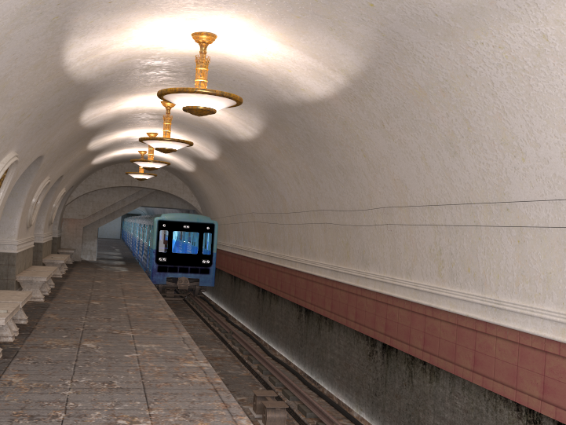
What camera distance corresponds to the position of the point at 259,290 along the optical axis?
18033 millimetres

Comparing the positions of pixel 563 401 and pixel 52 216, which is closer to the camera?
pixel 563 401

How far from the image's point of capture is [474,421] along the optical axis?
7.43 meters

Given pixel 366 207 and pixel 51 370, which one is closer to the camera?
pixel 51 370

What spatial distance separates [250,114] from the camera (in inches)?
473

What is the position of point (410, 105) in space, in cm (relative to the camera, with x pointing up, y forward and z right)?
(113, 741, 135)

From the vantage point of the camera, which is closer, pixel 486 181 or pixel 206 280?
pixel 486 181

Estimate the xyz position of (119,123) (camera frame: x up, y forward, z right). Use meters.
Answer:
(1.93, 15.19, -3.56)

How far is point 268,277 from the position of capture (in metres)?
16.8

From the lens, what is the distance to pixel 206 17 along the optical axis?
24.8 feet

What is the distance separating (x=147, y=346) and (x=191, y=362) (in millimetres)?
1180

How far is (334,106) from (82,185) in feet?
62.9

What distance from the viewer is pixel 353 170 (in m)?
10.1

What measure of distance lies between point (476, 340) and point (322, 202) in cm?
523

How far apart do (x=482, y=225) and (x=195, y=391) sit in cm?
347

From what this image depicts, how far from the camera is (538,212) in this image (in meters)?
6.20

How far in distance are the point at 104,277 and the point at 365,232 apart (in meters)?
12.5

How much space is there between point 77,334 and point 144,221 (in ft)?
62.5

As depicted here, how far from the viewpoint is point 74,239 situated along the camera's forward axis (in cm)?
2784

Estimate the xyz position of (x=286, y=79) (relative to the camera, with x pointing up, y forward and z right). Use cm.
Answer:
(175, 927, 5)

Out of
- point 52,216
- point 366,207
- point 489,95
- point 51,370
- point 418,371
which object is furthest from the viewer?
point 52,216

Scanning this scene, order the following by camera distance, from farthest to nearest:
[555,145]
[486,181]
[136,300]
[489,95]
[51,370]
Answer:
[136,300] → [51,370] → [486,181] → [489,95] → [555,145]

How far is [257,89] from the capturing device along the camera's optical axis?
1040 centimetres
